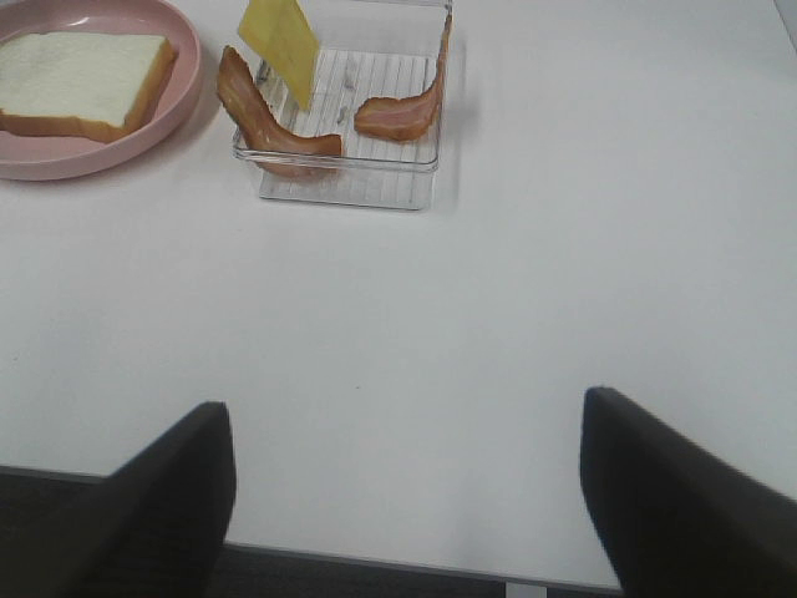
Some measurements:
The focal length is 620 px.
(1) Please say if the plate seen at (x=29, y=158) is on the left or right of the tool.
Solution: left
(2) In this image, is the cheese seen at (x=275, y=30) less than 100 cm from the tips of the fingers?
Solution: yep
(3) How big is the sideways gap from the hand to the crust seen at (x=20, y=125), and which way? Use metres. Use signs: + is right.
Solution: -0.262
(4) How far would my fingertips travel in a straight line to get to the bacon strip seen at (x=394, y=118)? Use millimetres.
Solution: 369
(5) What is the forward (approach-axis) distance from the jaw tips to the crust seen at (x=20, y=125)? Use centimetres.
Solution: 36.3
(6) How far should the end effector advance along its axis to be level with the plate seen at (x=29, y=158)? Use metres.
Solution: 0.348
